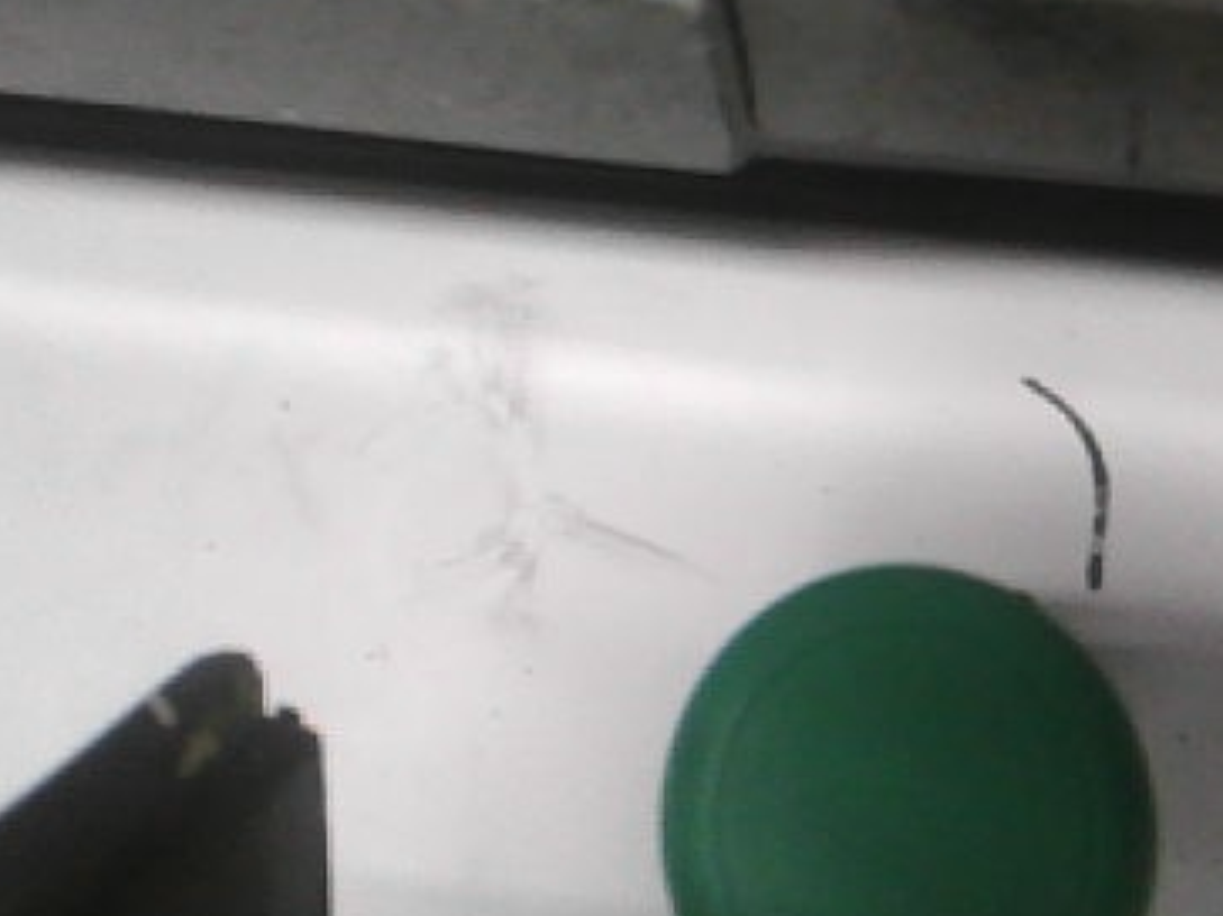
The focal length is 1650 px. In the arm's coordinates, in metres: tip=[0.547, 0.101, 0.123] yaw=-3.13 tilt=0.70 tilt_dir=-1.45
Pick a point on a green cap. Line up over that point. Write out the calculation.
Green cap: pixel (914, 826)
Where the gripper would land: (825, 776)
Error right in the picture ≈ 0.007 m
Error up in the picture ≈ -0.004 m
Picture right, in the arm's axes = (cos(yaw), sin(yaw)) = (cos(-3.13), sin(-3.13)) = (-1.000, -0.012)
Picture up, in the arm's axes = (-sin(yaw), cos(yaw)) = (0.012, -1.000)
Move = error right * picture right + error up * picture up = 0.007 * (-1.000, -0.012) + (-0.004) * (0.012, -1.000) = (-0.007, 0.004) m
Target = tip + move = (0.547, 0.101) + (-0.007, 0.004) = (0.540, 0.105) m
Length of the move = sqrt((-0.007)^2 + 0.004^2) = 0.008 m
Already lined up (within 0.02 m)? 0.008 < 0.02, so yes
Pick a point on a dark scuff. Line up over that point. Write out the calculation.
Dark scuff: pixel (1100, 479)
Where the gripper would land: (825, 776)
Error right in the picture ≈ 0.030 m
Error up in the picture ≈ 0.041 m
Picture right, in the arm's axes = (cos(yaw), sin(yaw)) = (cos(-3.13), sin(-3.13)) = (-1.000, -0.012)
Picture up, in the arm's axes = (-sin(yaw), cos(yaw)) = (0.012, -1.000)
Move = error right * picture right + error up * picture up = 0.030 * (-1.000, -0.012) + 0.041 * (0.012, -1.000) = (-0.030, -0.041) m
Target = tip + move = (0.547, 0.101) + (-0.030, -0.041) = (0.517, 0.060) m
Length of the move = sqrt((-0.030)^2 + (-0.041)^2) = 0.051 m
Already lined up (within 0.02 m)? 0.051 >= 0.02, so no
